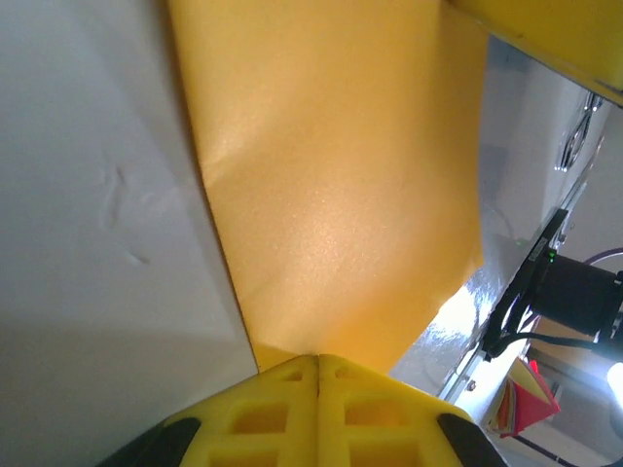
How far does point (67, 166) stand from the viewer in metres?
0.039

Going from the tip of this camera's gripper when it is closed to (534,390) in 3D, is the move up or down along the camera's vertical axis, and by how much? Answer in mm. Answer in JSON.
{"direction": "down", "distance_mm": 237}

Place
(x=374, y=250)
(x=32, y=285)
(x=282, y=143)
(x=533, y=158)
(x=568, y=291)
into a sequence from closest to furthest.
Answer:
(x=32, y=285) → (x=282, y=143) → (x=374, y=250) → (x=533, y=158) → (x=568, y=291)

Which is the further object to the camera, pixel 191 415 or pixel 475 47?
pixel 475 47

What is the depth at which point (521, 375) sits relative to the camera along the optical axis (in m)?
0.667

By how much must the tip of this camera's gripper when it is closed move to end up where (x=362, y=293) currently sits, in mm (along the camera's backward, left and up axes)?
(-11, -12, 18)

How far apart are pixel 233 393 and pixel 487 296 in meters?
0.227

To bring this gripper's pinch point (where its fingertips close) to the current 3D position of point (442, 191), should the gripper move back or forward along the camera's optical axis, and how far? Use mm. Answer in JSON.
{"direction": "forward", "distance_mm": 32}

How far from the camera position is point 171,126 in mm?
46

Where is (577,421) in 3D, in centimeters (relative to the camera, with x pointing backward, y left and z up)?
(-164.5, -115.3, -82.0)

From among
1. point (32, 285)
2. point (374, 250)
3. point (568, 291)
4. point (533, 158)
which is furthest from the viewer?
point (568, 291)

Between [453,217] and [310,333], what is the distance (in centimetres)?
8.0

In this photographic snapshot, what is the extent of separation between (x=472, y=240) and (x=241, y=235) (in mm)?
141

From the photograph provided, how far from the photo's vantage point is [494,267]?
0.782 feet

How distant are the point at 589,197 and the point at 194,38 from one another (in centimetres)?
70.3

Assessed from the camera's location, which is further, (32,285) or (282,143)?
(282,143)

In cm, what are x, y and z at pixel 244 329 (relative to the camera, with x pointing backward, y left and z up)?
(-7.2, 1.3, -1.8)

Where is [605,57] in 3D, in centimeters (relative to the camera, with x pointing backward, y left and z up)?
(-6.6, -5.1, 3.1)

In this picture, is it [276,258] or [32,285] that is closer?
[32,285]

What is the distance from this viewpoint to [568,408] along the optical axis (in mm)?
1661

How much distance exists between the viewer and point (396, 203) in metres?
0.103

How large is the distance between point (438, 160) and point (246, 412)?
8.6 cm

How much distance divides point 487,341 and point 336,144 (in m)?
0.301

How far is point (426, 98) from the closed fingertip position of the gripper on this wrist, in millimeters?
74

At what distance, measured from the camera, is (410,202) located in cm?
11.0

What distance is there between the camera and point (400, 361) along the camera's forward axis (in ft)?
0.499

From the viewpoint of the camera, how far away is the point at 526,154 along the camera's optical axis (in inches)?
7.91
